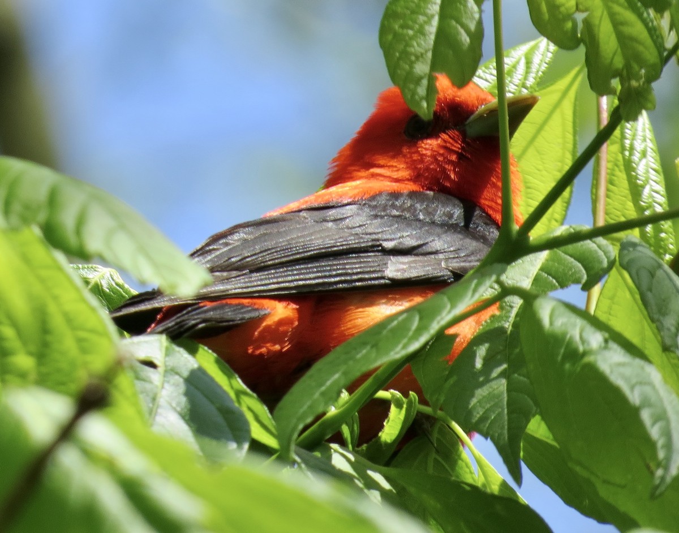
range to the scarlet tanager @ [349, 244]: 267mm
